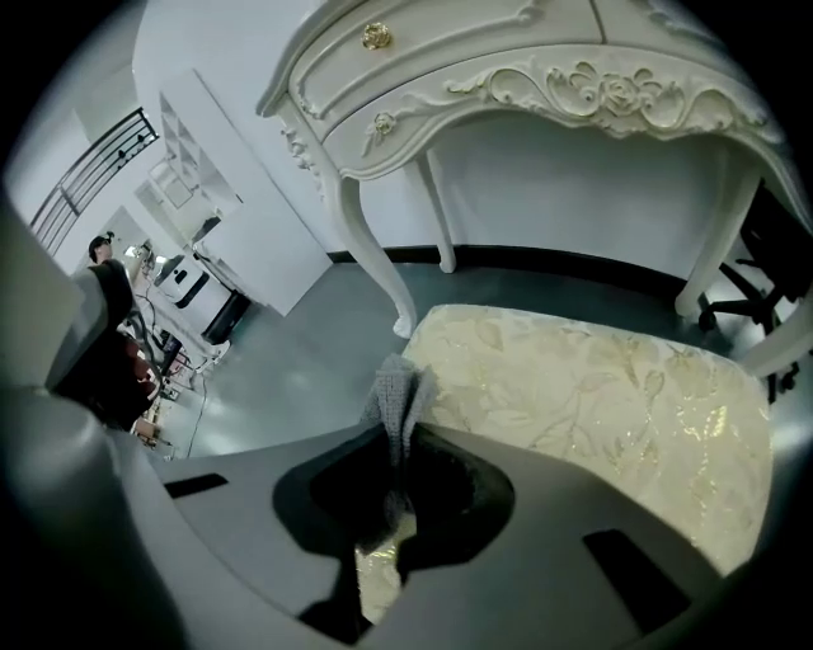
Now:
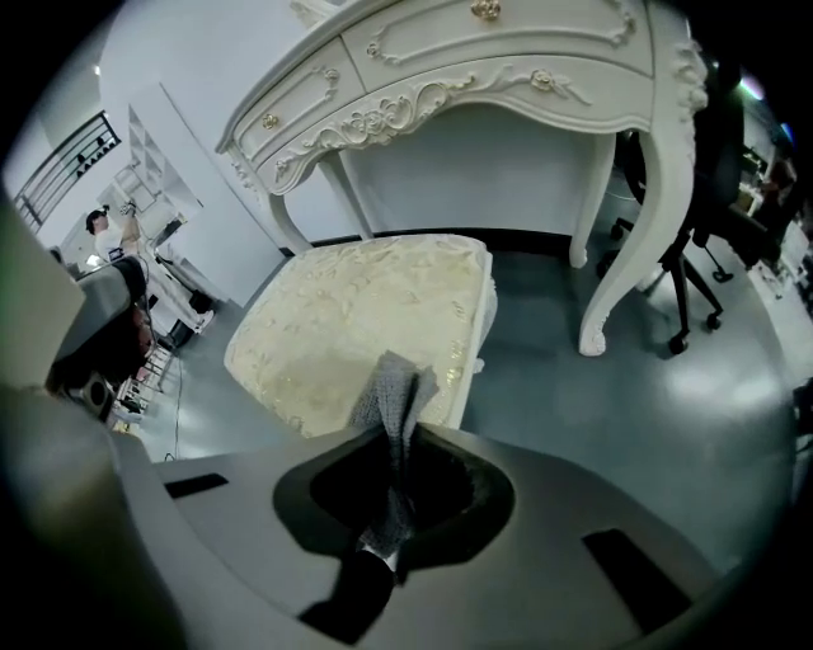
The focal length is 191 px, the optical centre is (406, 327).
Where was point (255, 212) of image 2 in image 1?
[303, 210]
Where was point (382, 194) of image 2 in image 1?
[474, 199]
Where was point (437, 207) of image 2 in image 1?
[544, 223]
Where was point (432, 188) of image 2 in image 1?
[544, 199]
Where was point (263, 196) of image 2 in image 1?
[330, 182]
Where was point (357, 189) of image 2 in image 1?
[439, 190]
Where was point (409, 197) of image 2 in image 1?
[510, 206]
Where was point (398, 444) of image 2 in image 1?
on the gripper
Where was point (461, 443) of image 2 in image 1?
on the gripper
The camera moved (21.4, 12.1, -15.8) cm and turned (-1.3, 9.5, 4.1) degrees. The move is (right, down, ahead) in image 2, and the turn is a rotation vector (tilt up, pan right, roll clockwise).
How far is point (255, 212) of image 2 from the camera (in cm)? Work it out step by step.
Same point in image 1: (303, 210)
Lens distortion: too large to triangulate
Depth ≈ 110.7 cm
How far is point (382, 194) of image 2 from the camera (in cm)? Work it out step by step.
Same point in image 1: (474, 199)
Lens distortion: too large to triangulate
Depth ≈ 76.0 cm
